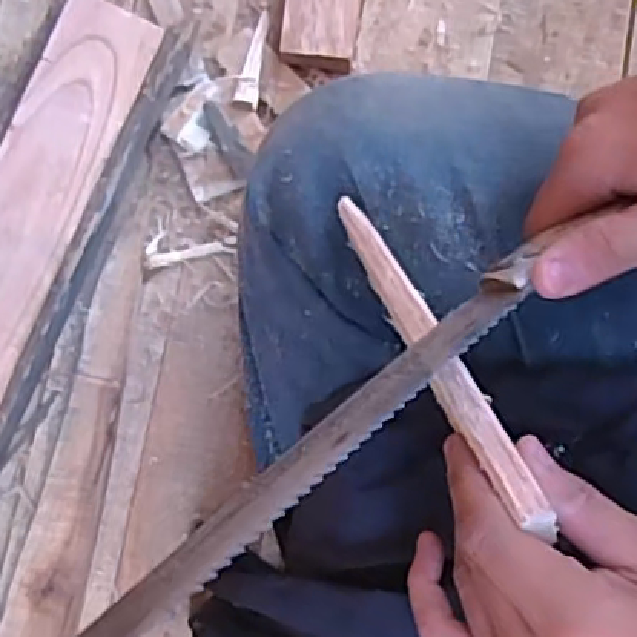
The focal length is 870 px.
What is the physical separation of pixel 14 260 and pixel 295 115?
0.22 m

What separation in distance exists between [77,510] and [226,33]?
33.5 cm

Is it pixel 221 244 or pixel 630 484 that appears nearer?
pixel 630 484

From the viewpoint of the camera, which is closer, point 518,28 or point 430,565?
point 430,565

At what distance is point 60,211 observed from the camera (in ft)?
1.74

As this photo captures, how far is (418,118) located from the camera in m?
0.38

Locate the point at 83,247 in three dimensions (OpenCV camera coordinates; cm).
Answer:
(-14.0, -4.1, 52.9)

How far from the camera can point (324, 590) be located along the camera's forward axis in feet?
1.21

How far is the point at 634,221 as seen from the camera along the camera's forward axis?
11.29 inches

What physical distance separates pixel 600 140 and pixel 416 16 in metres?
0.34

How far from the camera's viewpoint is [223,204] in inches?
22.78

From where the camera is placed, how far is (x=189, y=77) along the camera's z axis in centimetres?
60.0

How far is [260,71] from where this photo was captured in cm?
59.9

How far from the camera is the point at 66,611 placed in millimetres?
516

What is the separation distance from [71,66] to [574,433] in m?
0.37

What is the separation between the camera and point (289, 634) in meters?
0.38

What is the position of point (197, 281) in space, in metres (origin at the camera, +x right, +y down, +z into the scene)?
(-0.079, -0.023, 0.574)

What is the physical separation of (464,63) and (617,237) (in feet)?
1.13

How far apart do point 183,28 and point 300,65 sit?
0.08m

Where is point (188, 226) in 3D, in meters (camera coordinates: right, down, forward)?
(-0.086, -0.059, 0.584)
